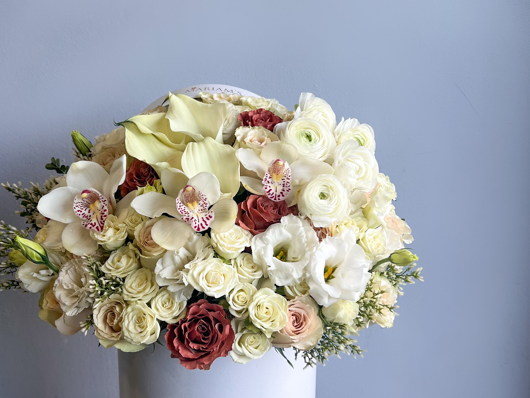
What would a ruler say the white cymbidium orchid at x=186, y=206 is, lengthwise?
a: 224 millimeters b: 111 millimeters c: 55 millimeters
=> b
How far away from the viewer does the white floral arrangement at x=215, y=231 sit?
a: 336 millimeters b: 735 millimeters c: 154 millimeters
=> b
